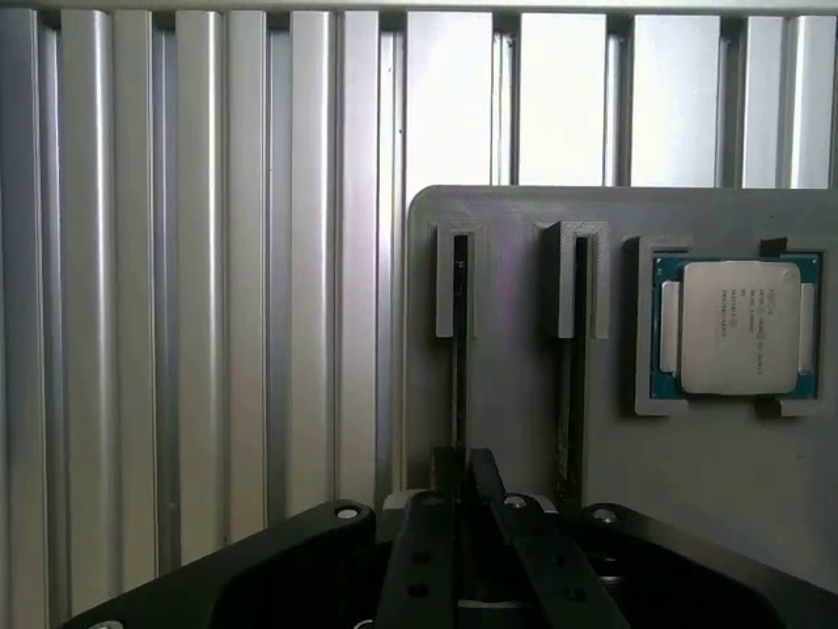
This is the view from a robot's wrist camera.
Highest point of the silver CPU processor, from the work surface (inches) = 1
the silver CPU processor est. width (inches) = 2
